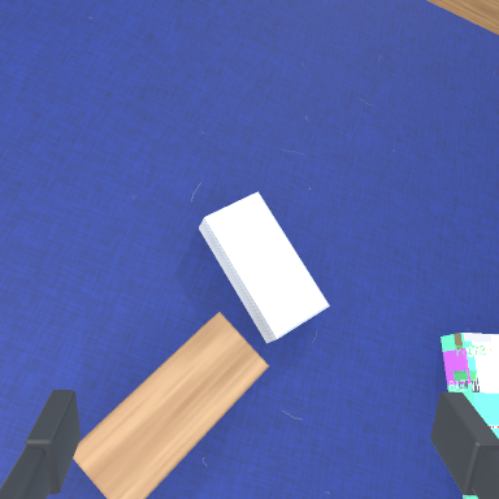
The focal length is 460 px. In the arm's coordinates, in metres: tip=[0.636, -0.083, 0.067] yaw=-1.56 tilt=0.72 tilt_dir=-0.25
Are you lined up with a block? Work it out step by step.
Block: pixel (169, 412)
Where the gripper would land if lowered straight down: (175, 410)
Gap right in the picture ≈ -0.003 m
Gap up in the picture ≈ -0.001 m
Picture right, in the arm's axes = (cos(yaw), sin(yaw)) = (cos(-1.56), sin(-1.56)) = (0.011, -1.000)
Picture up, in the arm's axes = (-sin(yaw), cos(yaw)) = (1.000, 0.011)
Move = gap right × picture right + gap up × picture up = -0.003 × (0.011, -1.000) + (-0.001) × (1.000, 0.011) = (-0.001, 0.003) m
New position = tip + move = (0.636, -0.083) + (-0.001, 0.003) = (0.635, -0.080) m
Distance to move = √((-0.001)² + 0.003²) = 0.003 m
Lined up (within 0.02 m)? 0.003 < 0.02, so yes
